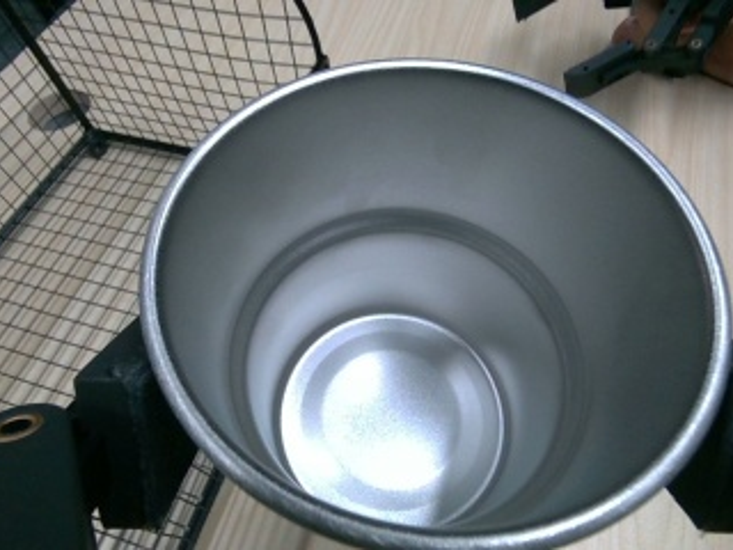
[request] How far into the scene is the point at (106, 303), counting from the camera? Reply in plain English.
[reply] Around 11.6in.
[request] The basket at (14, 230) — depth? Reply in plain English.
[reply] Approximately 12.9in.
